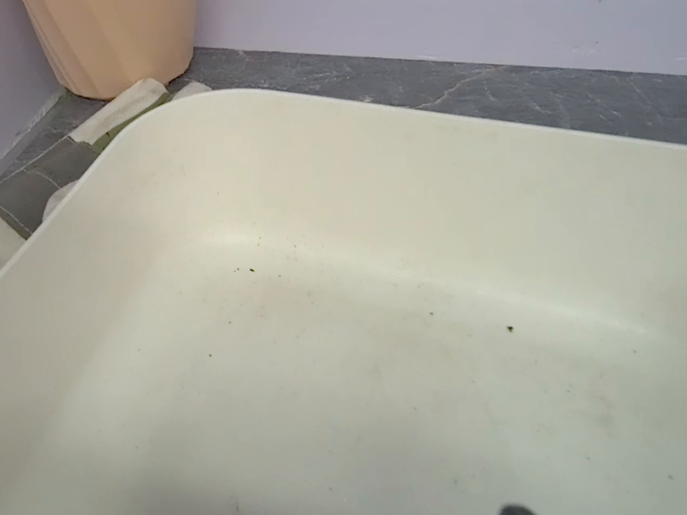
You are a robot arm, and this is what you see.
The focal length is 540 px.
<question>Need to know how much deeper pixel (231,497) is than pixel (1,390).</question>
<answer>3.3 cm.</answer>
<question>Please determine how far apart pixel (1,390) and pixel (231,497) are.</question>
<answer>8.5 cm.</answer>
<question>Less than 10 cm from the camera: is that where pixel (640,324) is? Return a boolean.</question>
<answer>False</answer>
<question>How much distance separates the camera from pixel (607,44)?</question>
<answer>42.4 cm.</answer>
